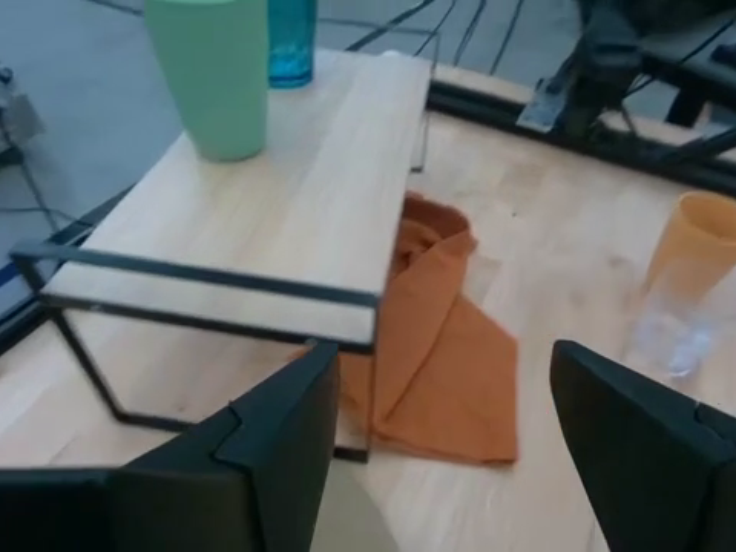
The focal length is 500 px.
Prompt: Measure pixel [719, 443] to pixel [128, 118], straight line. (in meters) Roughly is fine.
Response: 2.81 m

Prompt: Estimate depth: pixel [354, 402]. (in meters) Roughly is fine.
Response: 0.40 m

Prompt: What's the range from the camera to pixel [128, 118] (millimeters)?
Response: 2475 mm

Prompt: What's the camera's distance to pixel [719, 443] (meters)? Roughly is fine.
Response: 0.06 m

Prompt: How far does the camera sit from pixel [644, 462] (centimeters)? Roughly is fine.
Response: 7 cm

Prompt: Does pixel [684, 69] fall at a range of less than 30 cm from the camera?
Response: No

